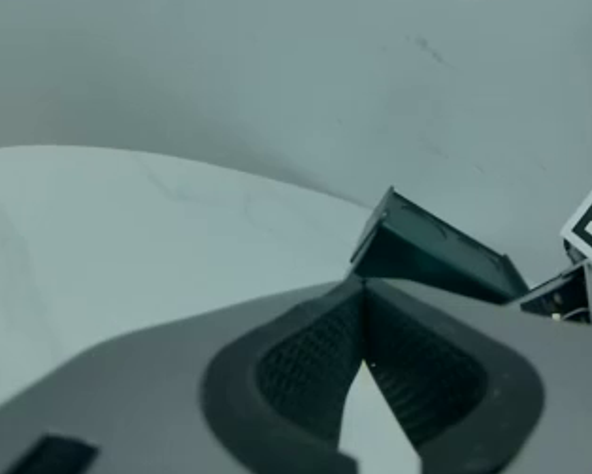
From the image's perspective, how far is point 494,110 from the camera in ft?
1.438

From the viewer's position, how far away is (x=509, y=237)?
0.657 m

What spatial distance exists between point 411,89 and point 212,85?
33.5 cm

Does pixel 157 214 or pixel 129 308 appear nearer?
pixel 129 308

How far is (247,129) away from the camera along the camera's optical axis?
1.457ft

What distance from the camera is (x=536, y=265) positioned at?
2.480ft

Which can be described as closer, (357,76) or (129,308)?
(129,308)

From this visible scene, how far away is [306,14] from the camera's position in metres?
0.336

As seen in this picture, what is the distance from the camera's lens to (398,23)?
0.342 meters

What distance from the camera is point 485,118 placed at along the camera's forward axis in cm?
44.8

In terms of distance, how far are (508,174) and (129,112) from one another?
77.9 centimetres

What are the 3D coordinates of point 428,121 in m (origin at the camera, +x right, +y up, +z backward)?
(0.241, 0.202, -0.449)

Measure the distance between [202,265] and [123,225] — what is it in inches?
3.06

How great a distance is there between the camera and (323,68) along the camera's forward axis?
15.28 inches

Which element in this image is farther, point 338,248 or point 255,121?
point 255,121

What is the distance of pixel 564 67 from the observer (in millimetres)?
375

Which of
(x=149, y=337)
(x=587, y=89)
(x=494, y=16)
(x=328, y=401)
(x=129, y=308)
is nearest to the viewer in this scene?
(x=149, y=337)

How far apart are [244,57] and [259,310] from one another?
0.405 metres

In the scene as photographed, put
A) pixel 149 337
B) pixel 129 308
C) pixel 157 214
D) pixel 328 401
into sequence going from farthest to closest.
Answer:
pixel 157 214
pixel 129 308
pixel 328 401
pixel 149 337

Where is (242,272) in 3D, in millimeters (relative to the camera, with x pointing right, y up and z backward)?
(-50, -34, -281)

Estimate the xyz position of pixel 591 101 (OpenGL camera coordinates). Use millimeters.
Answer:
(747, 291, -425)

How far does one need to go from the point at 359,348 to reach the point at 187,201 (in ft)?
0.865

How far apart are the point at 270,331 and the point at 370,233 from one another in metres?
0.281
